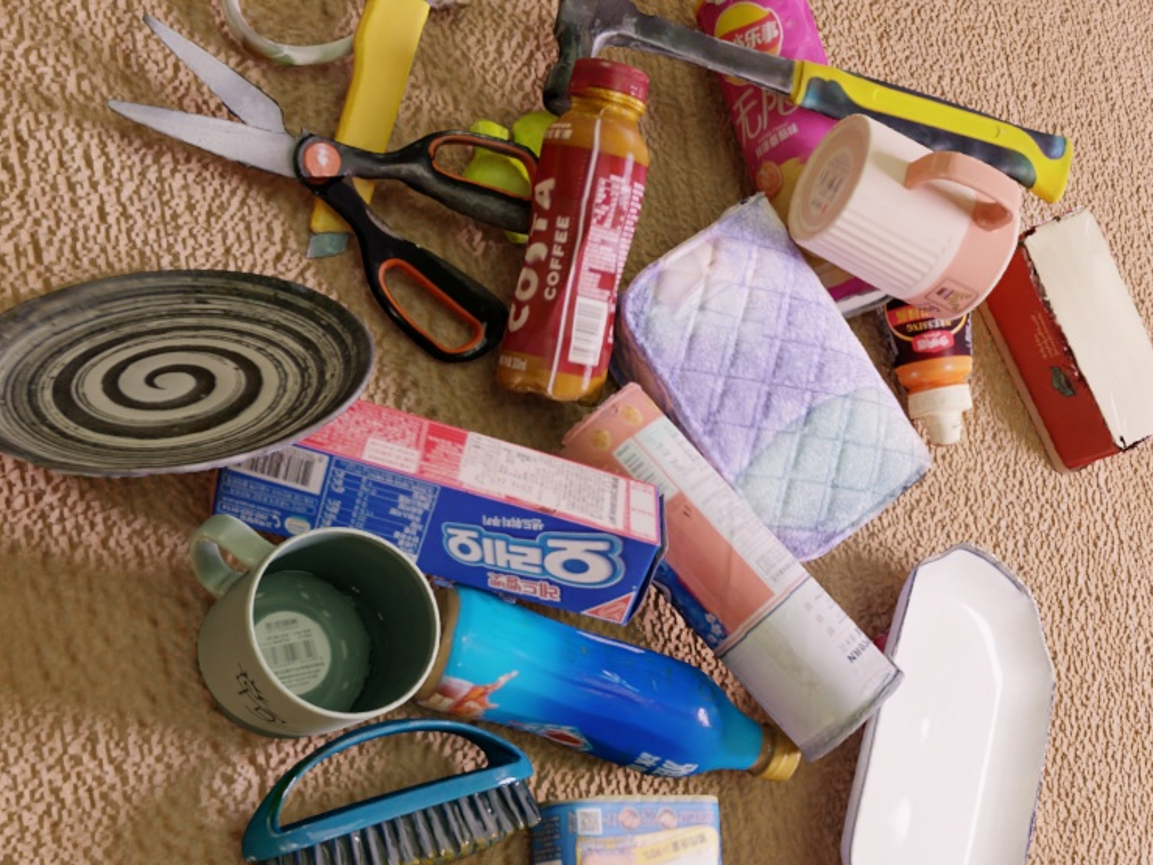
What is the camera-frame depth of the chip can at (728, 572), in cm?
76.7
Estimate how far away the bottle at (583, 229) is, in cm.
75.3
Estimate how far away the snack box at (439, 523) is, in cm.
68.7
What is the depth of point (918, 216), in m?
0.763
